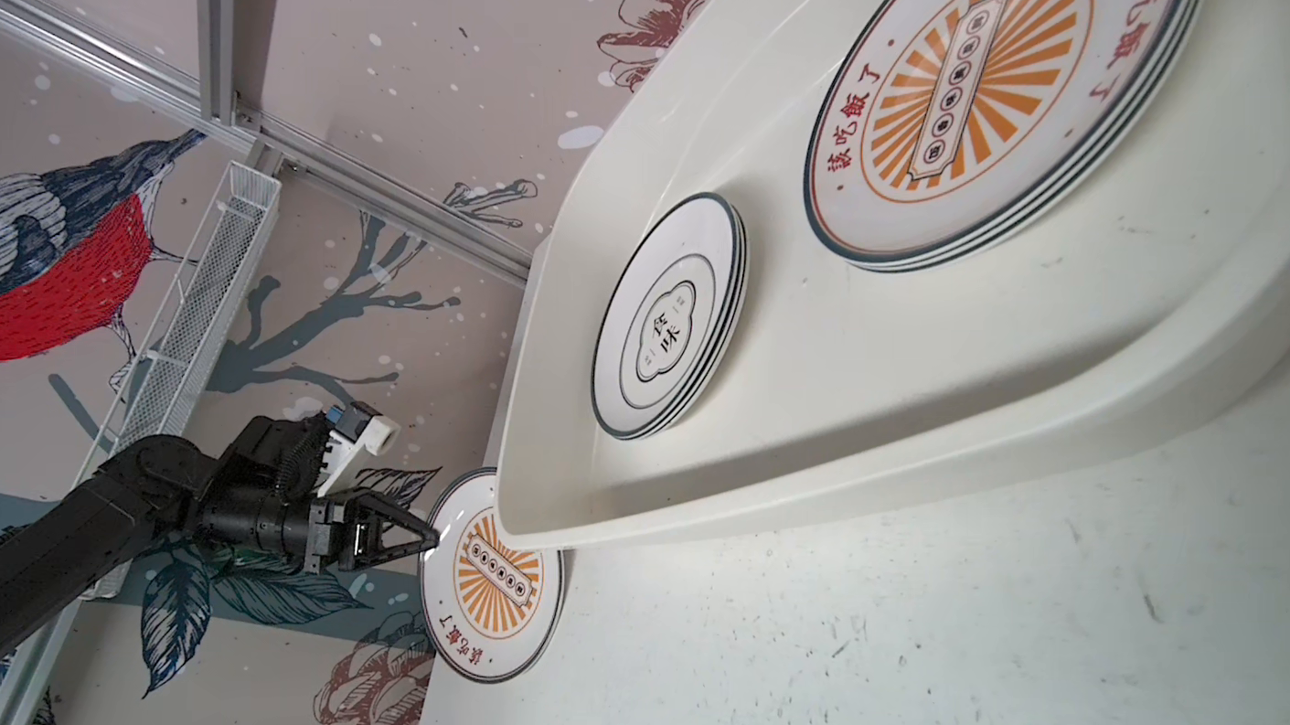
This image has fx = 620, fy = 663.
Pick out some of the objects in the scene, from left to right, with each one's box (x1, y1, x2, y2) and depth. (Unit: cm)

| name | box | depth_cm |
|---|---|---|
| small white plate | [419, 467, 565, 683] | 57.3 |
| small white plate | [591, 193, 743, 439] | 47.2 |

